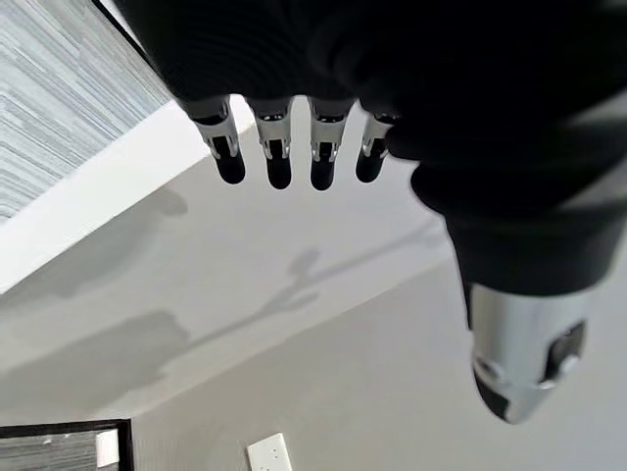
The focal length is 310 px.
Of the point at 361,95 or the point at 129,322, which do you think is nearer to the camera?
the point at 361,95

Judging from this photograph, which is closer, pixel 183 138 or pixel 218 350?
pixel 183 138

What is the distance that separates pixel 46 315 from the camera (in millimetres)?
349

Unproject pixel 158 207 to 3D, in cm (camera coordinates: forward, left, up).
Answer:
(27.5, 14.5, 4.1)

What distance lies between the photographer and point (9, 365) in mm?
409

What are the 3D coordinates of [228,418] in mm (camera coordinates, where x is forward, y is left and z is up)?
(693, 206, -371)

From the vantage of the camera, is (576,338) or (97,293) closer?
(576,338)

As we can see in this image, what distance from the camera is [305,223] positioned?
1.211ft

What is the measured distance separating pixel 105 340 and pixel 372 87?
1.692ft

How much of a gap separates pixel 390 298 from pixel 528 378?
587 mm

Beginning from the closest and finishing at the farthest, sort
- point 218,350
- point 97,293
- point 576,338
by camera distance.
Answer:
point 576,338, point 97,293, point 218,350

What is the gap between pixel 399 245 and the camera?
50.7 cm

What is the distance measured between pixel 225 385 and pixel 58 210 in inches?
22.26

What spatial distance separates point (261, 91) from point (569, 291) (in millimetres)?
86

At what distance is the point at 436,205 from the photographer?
0.066 m

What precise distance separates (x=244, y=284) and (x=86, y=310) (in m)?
0.187

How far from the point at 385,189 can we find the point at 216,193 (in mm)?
195

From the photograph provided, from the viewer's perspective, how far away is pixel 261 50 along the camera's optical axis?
69mm

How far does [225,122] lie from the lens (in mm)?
124

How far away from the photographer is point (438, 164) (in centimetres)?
6.0

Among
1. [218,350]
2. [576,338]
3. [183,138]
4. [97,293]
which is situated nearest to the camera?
[576,338]

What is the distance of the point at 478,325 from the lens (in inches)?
3.05

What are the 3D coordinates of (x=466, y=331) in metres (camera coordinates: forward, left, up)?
(0.577, -0.275, -0.145)
